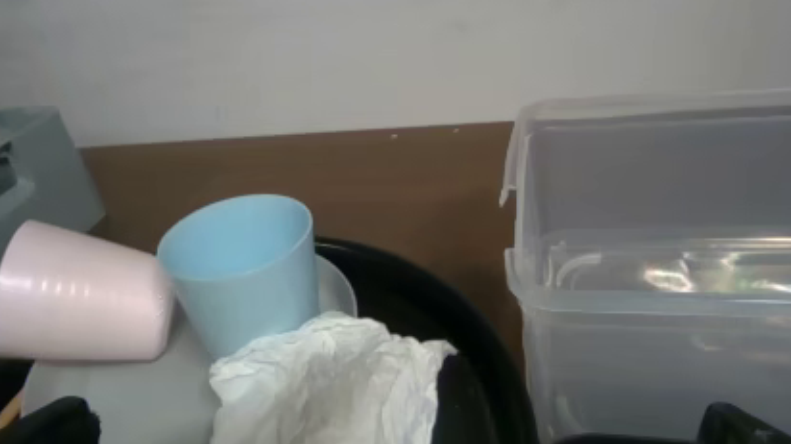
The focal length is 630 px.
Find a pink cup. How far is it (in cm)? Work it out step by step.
Position in the image: (79, 308)
Opposite edges: (77, 359), (84, 234)
Size in pixels = √((84 - 77)² + (359 - 234)²) = 125 px
True size ≈ 6.7 cm
Depth = focal length × true size / size in pixels = 630 × 6.7 / 125 = 33.8 cm
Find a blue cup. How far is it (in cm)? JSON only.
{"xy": [237, 254], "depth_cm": 34.6}
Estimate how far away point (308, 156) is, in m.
0.609
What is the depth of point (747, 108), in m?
0.341
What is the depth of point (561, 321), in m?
0.216
